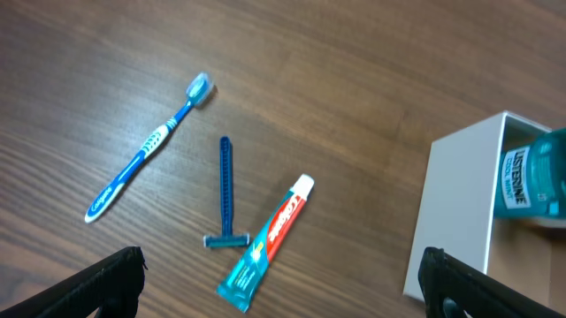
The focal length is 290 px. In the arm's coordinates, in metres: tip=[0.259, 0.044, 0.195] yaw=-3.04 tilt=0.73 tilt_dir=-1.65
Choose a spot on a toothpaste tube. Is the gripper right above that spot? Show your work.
Toothpaste tube: pixel (268, 243)
Where the gripper would land: (249, 244)
Gap right in the image: about 0.018 m
Gap up in the image: about 0.001 m
Image right, in the arm's axes = (cos(yaw), sin(yaw)) = (cos(-3.04), sin(-3.04)) = (-0.995, -0.101)
Image up, in the arm's axes = (-sin(yaw), cos(yaw)) = (0.101, -0.995)
Move = gap right * image right + gap up * image up = 0.018 * (-0.995, -0.101) + 0.001 * (0.101, -0.995) = (-0.018, -0.003) m
New position = tip + move = (0.259, 0.044) + (-0.018, -0.003) = (0.241, 0.041) m
Length of the move = sqrt((-0.018)^2 + (-0.003)^2) = 0.018 m
Lined up (within 0.02 m)? 0.018 < 0.02, so yes
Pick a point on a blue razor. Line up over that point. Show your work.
Blue razor: pixel (226, 194)
Where the gripper would land: (249, 244)
Gap right in the image: about -0.024 m
Gap up in the image: about 0.050 m
Image right, in the arm's axes = (cos(yaw), sin(yaw)) = (cos(-3.04), sin(-3.04)) = (-0.995, -0.101)
Image up, in the arm's axes = (-sin(yaw), cos(yaw)) = (0.101, -0.995)
Move = gap right * image right + gap up * image up = -0.024 * (-0.995, -0.101) + 0.050 * (0.101, -0.995) = (0.029, -0.047) m
New position = tip + move = (0.259, 0.044) + (0.029, -0.047) = (0.288, -0.003) m
Length of the move = sqrt(0.029^2 + (-0.047)^2) = 0.055 m
Lined up already (within 0.02 m)? 0.055 >= 0.02, so no
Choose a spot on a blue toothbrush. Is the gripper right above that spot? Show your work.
Blue toothbrush: pixel (151, 145)
Where the gripper would land: (249, 244)
Gap right in the image: about -0.103 m
Gap up in the image: about 0.096 m
Image right, in the arm's axes = (cos(yaw), sin(yaw)) = (cos(-3.04), sin(-3.04)) = (-0.995, -0.101)
Image up, in the arm's axes = (-sin(yaw), cos(yaw)) = (0.101, -0.995)
Move = gap right * image right + gap up * image up = -0.103 * (-0.995, -0.101) + 0.096 * (0.101, -0.995) = (0.112, -0.085) m
New position = tip + move = (0.259, 0.044) + (0.112, -0.085) = (0.371, -0.041) m
Length of the move = sqrt(0.112^2 + (-0.085)^2) = 0.141 m
Lined up (within 0.02 m)? 0.141 >= 0.02, so no
